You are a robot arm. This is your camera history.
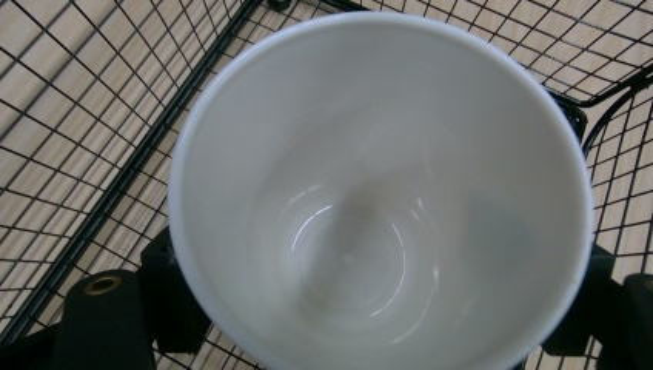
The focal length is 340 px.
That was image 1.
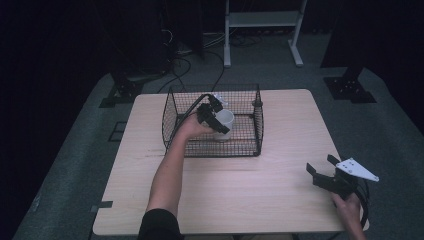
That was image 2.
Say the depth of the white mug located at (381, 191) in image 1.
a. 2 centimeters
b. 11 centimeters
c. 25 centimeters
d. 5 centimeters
b.
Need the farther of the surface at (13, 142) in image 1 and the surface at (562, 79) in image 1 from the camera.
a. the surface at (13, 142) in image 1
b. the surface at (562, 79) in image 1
b.
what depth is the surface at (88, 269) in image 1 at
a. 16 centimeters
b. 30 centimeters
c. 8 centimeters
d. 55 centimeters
a.
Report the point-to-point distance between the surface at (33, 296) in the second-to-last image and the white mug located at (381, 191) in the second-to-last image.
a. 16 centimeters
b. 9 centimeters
a.
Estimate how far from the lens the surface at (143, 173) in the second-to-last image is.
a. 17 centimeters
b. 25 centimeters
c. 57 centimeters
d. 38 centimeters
a.
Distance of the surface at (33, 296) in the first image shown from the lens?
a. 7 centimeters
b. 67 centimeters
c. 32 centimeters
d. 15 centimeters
d.
